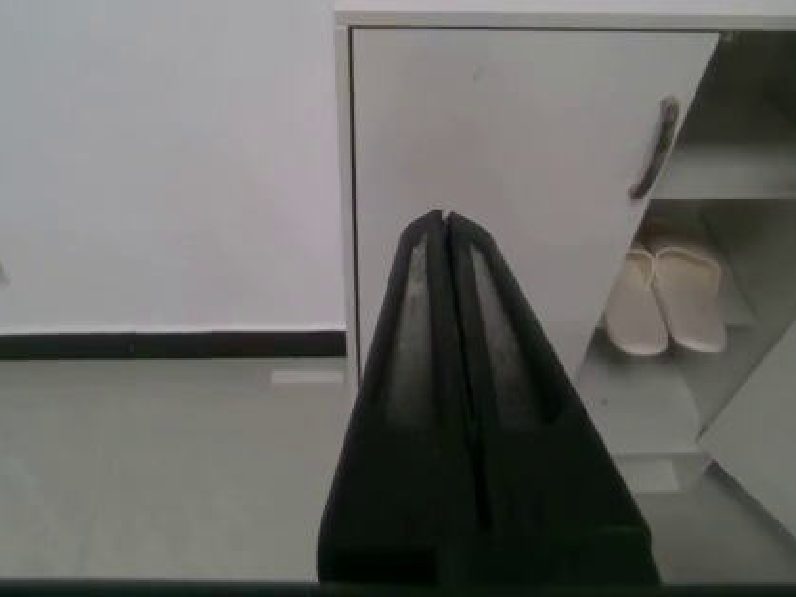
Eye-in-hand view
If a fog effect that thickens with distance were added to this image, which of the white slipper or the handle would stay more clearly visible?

The handle

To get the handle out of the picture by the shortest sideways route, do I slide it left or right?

Right

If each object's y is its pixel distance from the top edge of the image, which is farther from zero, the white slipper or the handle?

The white slipper

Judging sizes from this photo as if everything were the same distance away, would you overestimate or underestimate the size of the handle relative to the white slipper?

Overestimate

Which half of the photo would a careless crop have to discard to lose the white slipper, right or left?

Right

